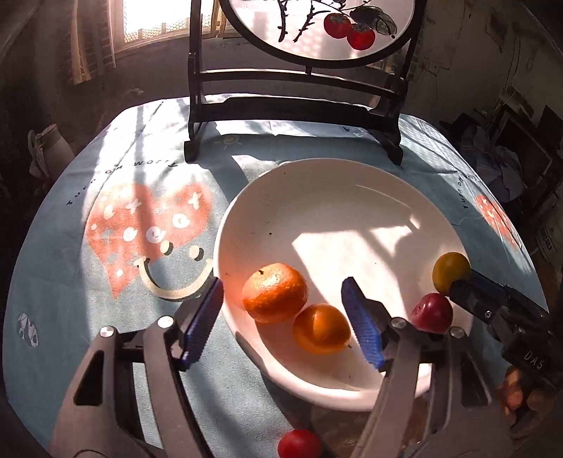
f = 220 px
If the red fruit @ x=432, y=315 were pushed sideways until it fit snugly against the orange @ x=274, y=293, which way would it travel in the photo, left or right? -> Left.
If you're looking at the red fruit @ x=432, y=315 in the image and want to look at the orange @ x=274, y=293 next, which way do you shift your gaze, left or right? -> Left.
